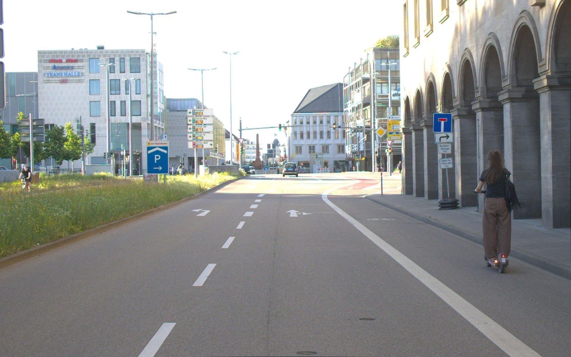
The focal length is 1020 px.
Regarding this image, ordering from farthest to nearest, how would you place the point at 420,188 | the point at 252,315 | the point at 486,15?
the point at 420,188, the point at 486,15, the point at 252,315

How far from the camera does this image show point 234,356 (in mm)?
8139

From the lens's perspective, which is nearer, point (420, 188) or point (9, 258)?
point (9, 258)

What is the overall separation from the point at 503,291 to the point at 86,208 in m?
11.6

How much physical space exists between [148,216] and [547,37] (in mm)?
12126

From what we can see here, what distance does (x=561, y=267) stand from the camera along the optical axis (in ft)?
48.0

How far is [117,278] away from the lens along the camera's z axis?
1352cm

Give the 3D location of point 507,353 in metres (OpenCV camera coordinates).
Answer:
(1.85, 1.47, 8.42)

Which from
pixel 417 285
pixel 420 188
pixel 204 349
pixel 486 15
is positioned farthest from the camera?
pixel 420 188

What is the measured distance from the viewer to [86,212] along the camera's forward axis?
2178cm

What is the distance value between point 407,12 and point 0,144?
132 ft

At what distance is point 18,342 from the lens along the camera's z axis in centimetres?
868

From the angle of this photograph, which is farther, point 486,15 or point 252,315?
point 486,15

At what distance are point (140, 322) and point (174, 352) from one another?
5.62 feet

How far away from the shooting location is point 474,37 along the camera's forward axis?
30.8 m

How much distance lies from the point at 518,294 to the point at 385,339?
370cm

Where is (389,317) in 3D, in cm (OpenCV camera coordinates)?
(108, 145, 1042)

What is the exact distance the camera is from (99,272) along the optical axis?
1437cm

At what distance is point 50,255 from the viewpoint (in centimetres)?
1658

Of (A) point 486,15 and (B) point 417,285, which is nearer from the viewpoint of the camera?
(B) point 417,285

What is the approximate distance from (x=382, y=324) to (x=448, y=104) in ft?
87.8

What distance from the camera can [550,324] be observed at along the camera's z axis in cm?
999

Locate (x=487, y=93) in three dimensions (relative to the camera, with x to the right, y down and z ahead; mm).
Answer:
(5748, -2290, 28731)
